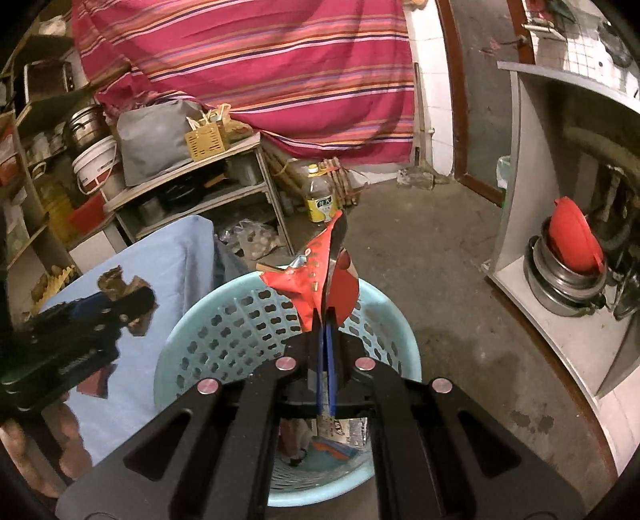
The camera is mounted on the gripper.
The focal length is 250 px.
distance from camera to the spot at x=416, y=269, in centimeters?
It's 95.6 centimeters away.
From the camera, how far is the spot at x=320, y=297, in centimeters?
11.0 centimeters from the camera.
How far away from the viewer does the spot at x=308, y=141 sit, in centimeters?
It's 127.9 centimeters away.
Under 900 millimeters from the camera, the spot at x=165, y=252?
yes
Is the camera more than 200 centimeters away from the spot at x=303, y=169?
no
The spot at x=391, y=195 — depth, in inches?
It's 57.5 inches away.
